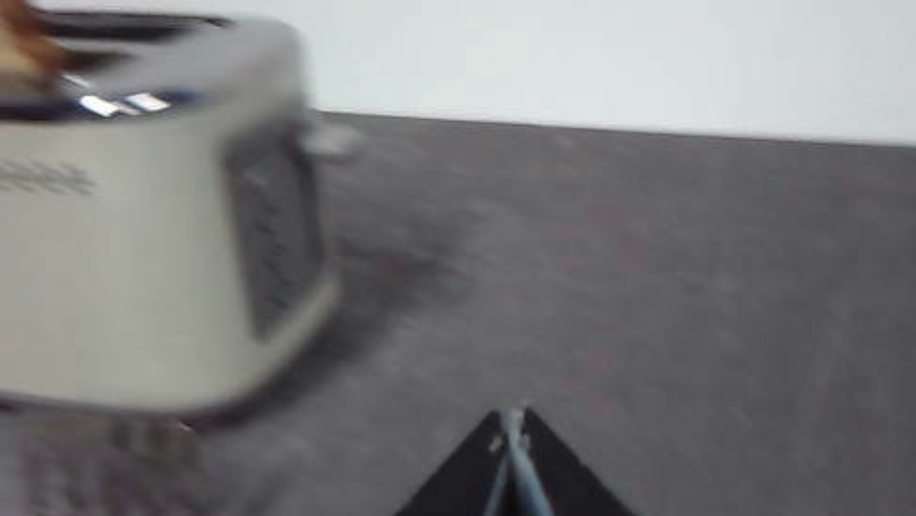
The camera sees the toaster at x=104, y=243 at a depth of 0.367 metres.
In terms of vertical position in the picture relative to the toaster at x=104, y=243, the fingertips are further down.
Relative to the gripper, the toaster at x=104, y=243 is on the left.
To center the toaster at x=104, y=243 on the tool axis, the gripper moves 0.176 metres to the left and 0.051 metres down.
